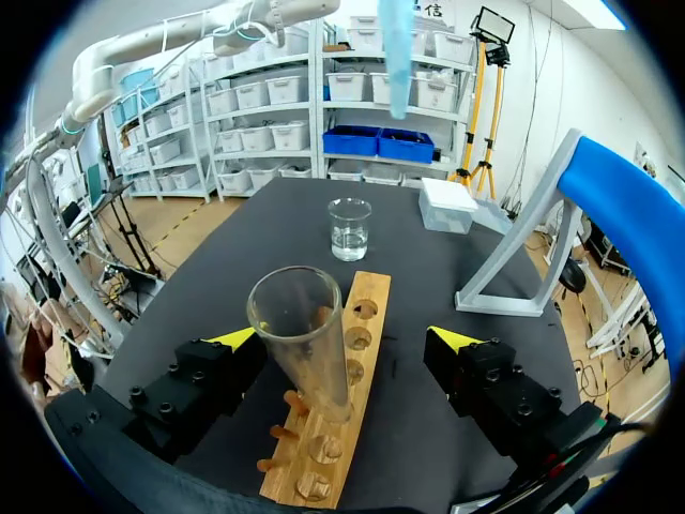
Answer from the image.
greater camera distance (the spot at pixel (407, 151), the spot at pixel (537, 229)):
the spot at pixel (537, 229)
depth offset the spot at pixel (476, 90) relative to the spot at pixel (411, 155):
-0.48 m
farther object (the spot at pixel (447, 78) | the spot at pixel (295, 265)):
the spot at pixel (447, 78)
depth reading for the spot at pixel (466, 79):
1.30 m
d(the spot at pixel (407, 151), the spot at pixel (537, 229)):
1.85 m
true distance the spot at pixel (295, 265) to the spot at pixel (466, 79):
2.05 m
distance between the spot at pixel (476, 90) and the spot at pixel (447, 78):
0.22 m
